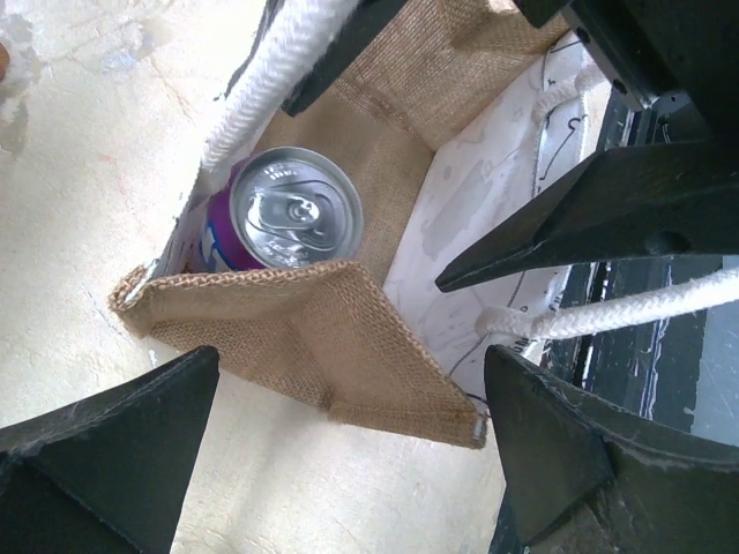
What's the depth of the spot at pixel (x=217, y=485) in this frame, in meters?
About 0.246 m
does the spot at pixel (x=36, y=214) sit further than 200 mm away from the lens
Yes
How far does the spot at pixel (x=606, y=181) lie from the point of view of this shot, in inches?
About 5.0 in
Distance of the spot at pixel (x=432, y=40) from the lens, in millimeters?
About 230 mm
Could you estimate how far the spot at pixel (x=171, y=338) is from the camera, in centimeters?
About 24.9 cm
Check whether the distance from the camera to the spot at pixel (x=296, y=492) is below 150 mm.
No
